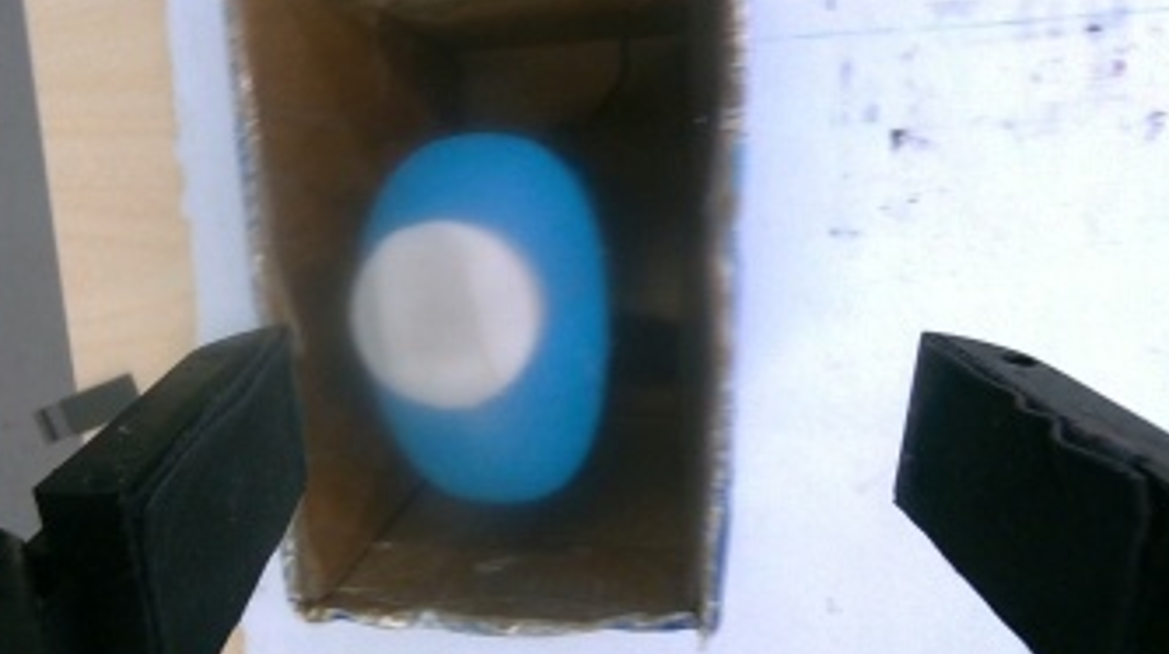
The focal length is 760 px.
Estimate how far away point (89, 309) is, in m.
0.380
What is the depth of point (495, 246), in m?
0.131
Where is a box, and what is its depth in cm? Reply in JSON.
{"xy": [442, 15], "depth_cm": 24.2}
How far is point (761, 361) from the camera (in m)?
0.314
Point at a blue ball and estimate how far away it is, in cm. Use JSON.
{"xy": [481, 288], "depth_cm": 13.0}
